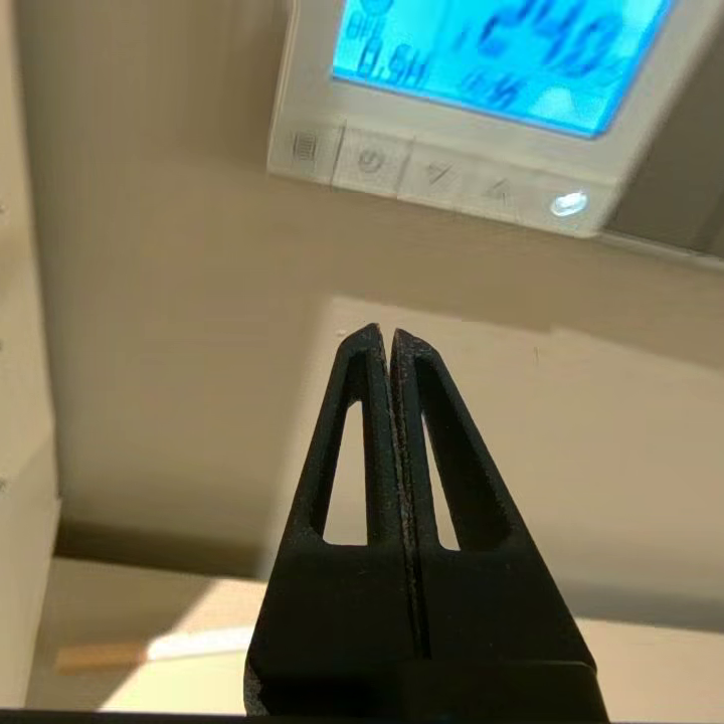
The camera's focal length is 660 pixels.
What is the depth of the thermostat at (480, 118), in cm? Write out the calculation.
Physical size ≈ 8.9 cm
Edge pixels: (274, 118), (661, 118)
Apparent size = 661 - 274 = 387 px
Depth = focal length × physical size / apparent size = 660 × 8.9 / 387 = 15.2 cm
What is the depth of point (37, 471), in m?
0.23
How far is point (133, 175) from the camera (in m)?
0.18
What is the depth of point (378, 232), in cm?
19.0
